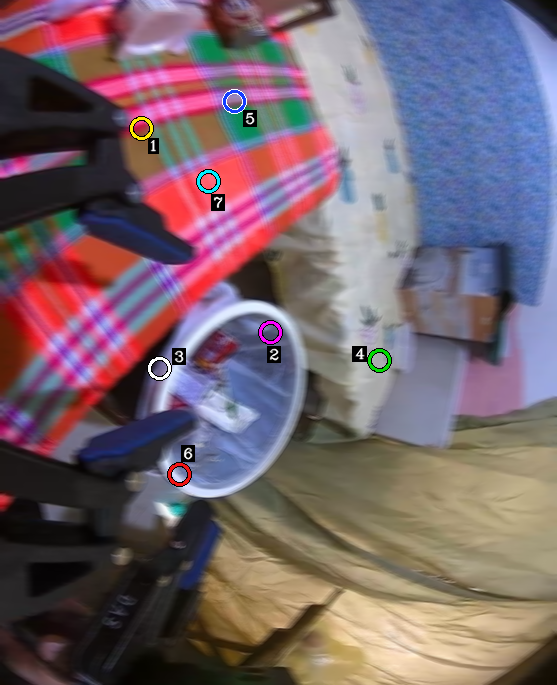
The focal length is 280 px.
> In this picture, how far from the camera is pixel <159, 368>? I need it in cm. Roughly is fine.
Roughly 22 centimeters
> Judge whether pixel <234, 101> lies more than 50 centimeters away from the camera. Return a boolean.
False
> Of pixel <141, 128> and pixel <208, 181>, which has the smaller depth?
Pixel <141, 128>
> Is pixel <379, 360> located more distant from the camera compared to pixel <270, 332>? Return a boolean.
True
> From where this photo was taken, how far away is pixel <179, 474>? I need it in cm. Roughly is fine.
Roughly 24 centimeters
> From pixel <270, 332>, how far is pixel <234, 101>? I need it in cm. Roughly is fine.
Roughly 29 centimeters
